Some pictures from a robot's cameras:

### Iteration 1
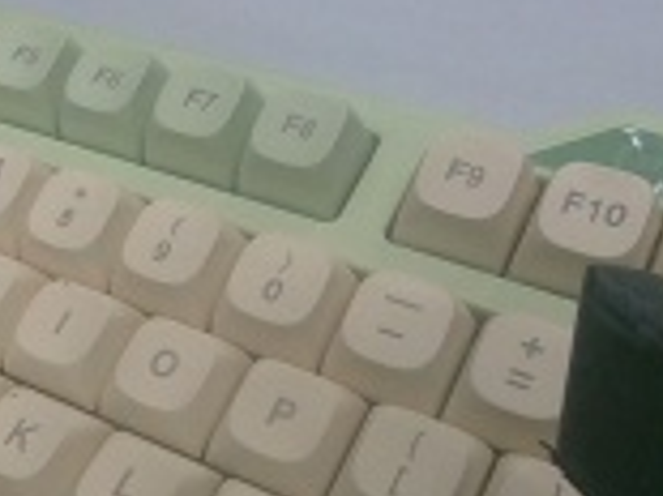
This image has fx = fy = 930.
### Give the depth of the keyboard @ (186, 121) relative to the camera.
approx. 15.8 centimetres

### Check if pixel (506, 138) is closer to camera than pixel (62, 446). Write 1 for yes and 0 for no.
0

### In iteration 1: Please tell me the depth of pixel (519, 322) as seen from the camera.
approx. 13.2 centimetres


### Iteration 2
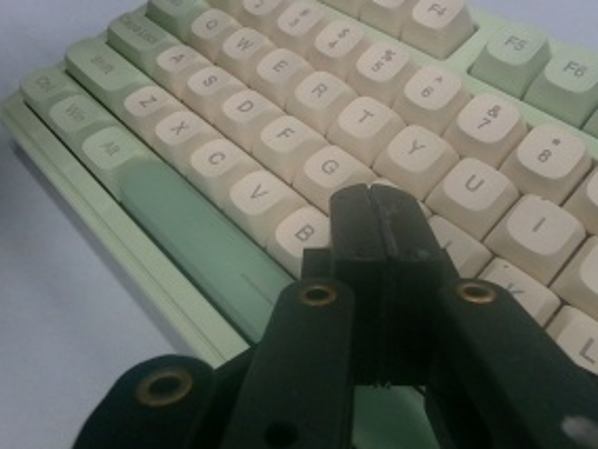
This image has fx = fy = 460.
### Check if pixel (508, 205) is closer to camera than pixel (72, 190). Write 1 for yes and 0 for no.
1

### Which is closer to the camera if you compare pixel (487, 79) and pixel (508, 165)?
pixel (508, 165)

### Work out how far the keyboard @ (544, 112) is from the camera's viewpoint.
approx. 12.5 centimetres


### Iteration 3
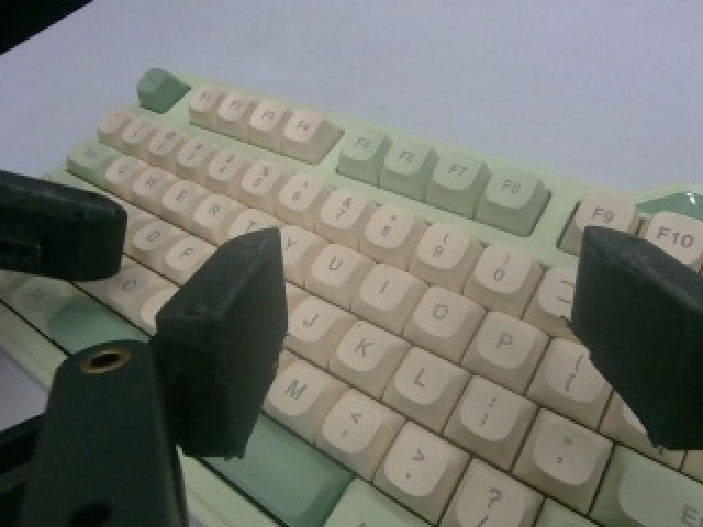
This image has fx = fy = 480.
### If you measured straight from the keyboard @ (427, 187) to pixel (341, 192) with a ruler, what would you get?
approx. 2.9 centimetres

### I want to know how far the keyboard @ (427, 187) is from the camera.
approx. 15.6 centimetres

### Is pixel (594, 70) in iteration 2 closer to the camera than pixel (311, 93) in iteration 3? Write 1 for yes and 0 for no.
1

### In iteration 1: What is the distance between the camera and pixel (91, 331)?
approx. 13.8 centimetres

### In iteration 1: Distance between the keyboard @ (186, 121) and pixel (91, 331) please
approx. 4.1 centimetres

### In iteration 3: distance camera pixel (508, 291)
approx. 12.6 centimetres

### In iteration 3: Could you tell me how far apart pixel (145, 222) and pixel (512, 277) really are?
approx. 13.5 centimetres

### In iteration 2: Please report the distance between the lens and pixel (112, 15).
approx. 23.8 centimetres

